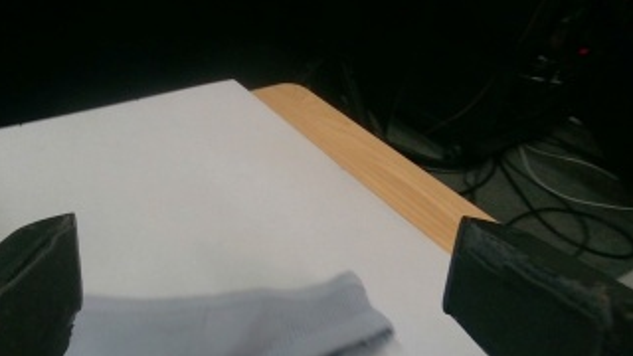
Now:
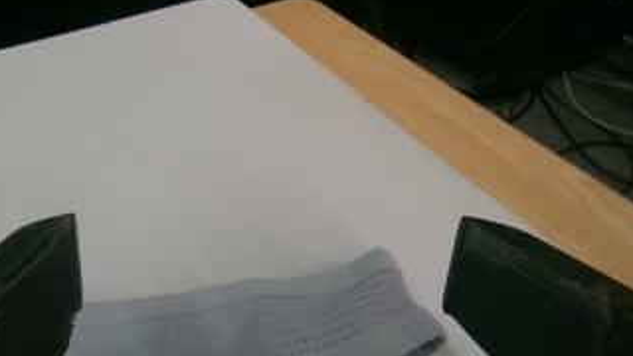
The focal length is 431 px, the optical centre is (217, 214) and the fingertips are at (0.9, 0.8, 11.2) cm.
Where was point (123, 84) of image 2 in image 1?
[152, 148]
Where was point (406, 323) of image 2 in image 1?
[367, 319]
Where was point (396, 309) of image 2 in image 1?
[360, 310]
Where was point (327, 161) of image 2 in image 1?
[310, 211]
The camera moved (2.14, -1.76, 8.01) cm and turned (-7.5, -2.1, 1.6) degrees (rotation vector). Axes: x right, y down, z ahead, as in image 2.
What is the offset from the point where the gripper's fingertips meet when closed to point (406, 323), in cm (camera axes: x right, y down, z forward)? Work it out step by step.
In image 1: (367, 319)
Lens distortion: small
With the camera's turn undone = (367, 319) rotated by (7.5, 2.1, -1.6) degrees = (383, 257)
Parallax in y = 257 - 323 = -66 px
Pixels from centre = 257 - 214 = 43 px
Depth = (focal length * move down - pixels from centre * move ahead) / parallax = (431 * (-1.76) - 43 * 8.01) / (-66) = (-758.56 - 344.43) / (-66) = -1102.99 / (-66) = 16.7 cm
Right of the camera = (x - centre x) * depth / focal length = (406 - 217) * 16.7 / 431 = 7.3 cm
Down from the camera = (y - centre y) * depth / focal length = (323 - 214) * 16.7 / 431 = 4.2 cm
Offset = (right, down, depth) - fingertips = (7.3, 4.2, 16.7) - (0.9, 0.8, 11.2) = (6.4, 3.4, 5.5) cm
Between the fingers? no
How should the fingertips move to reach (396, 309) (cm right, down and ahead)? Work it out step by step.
In image 1: (360, 310)
Lens distortion: small
With the camera's turn undone = (360, 310) rotated by (7.5, 2.1, -1.6) degrees = (377, 249)
Parallax in y = 249 - 309 = -60 px
Pixels from centre = 249 - 214 = 35 px
Depth = (focal length * move down - pixels from centre * move ahead) / parallax = (431 * (-1.76) - 35 * 8.01) / (-60) = (-758.56 - 280.35) / (-60) = -1038.91 / (-60) = 17.3 cm
Right of the camera = (x - centre x) * depth / focal length = (396 - 217) * 17.3 / 431 = 7.2 cm
Down from the camera = (y - centre y) * depth / focal length = (309 - 214) * 17.3 / 431 = 3.8 cm
Offset = (right, down, depth) - fingertips = (7.2, 3.8, 17.3) - (0.9, 0.8, 11.2) = (6.3, 3.0, 6.1) cm
Between the fingers? no
